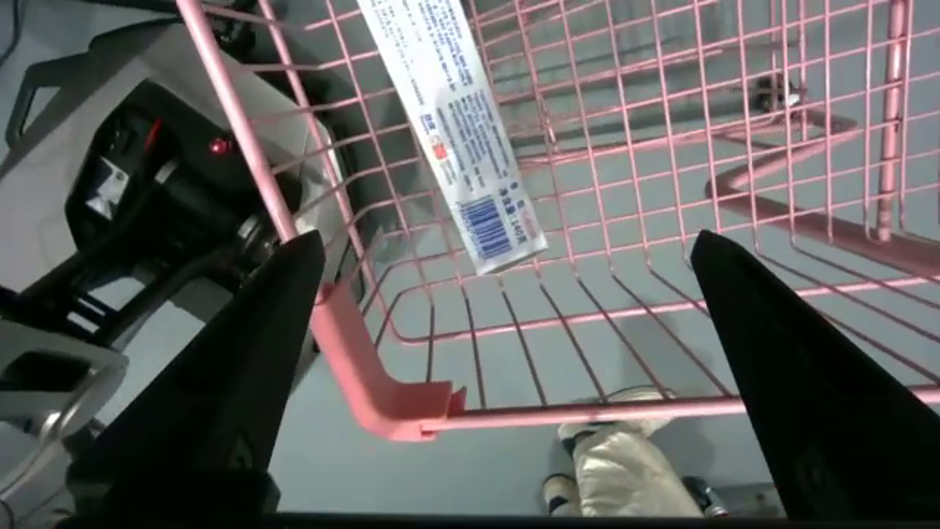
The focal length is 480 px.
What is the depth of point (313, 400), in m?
1.133
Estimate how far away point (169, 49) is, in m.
0.662
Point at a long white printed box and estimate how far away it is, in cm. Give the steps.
Location: (447, 118)
Opposite edges: (419, 139), (497, 106)
Size in the image = √((497 - 419)² + (139 - 106)²) = 85 px
Actual size ≈ 4.1 cm
Distance from the camera = focal length · actual size / size in the image = 480 · 4.1 / 85 = 23.2 cm
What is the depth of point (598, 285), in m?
0.971
